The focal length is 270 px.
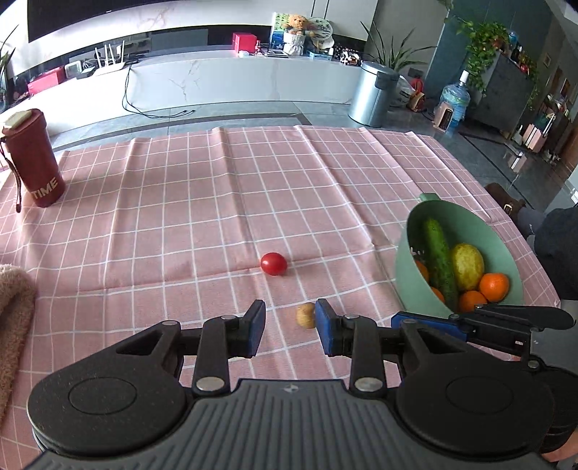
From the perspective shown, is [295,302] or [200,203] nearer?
[295,302]

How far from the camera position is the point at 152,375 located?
5.7cm

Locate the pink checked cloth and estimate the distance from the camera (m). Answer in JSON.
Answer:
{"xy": [217, 203], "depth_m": 0.365}

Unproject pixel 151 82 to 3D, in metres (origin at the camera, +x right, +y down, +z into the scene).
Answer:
(-0.788, -0.905, 1.192)

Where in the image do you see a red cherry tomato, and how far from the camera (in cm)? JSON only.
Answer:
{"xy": [274, 263], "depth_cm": 29.3}

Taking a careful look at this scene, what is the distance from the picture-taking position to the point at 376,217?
398mm

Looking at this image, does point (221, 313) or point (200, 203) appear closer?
point (221, 313)

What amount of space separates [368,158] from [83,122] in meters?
1.649

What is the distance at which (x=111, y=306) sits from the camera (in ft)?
0.801

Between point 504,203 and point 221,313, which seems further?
point 504,203

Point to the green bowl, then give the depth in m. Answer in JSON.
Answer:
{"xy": [415, 231], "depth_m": 0.330}

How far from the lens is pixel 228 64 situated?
1283 mm

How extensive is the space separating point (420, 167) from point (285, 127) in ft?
1.012

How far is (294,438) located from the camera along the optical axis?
42 millimetres

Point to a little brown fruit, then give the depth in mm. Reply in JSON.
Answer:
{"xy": [305, 315], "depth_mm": 258}

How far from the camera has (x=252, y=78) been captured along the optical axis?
1.404m

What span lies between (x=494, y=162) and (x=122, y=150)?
8.506ft

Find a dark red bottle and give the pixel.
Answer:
(33,159)

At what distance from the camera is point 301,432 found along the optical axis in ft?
0.144

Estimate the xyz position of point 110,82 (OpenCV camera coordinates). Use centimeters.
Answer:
(-101.5, -90.1, 107.1)

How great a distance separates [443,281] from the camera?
11.13 inches

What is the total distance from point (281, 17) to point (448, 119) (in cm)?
150.1
